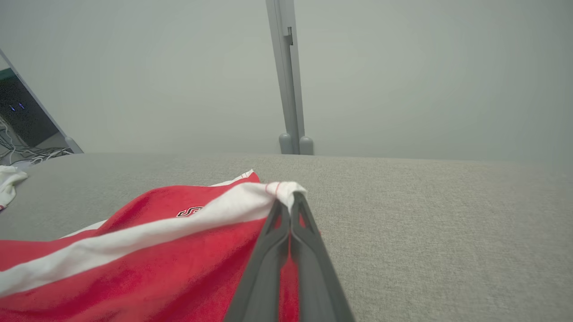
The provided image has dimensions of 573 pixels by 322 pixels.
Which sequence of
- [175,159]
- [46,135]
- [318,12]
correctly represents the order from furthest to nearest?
[46,135]
[318,12]
[175,159]

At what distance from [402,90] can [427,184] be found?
32.3cm

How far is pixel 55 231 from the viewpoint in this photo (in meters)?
0.258

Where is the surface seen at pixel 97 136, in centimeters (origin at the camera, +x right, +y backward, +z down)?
(-75.2, -86.5, -17.2)

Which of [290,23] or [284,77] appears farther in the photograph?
[284,77]

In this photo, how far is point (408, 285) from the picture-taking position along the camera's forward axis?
0.164 m

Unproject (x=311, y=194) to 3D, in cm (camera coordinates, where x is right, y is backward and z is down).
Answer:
(3.0, -25.7, 1.8)

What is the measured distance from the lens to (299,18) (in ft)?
1.476

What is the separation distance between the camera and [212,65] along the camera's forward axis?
0.574m

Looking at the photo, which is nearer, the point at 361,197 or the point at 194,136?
the point at 361,197

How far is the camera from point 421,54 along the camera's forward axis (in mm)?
433

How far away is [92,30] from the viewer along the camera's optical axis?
58.3cm

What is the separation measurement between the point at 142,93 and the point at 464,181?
0.830 m

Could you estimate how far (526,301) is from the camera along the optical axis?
0.146 m

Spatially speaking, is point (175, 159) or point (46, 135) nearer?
point (175, 159)

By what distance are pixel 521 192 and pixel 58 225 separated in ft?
1.783

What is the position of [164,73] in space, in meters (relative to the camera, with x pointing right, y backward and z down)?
(-0.347, -0.621, -0.300)

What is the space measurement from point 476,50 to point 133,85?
87.6 cm

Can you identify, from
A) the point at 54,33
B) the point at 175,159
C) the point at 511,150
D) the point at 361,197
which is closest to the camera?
the point at 361,197

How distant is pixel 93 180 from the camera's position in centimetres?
35.2

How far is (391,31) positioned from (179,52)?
509 mm

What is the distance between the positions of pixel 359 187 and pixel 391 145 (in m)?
0.379

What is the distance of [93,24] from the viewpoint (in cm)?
57.1
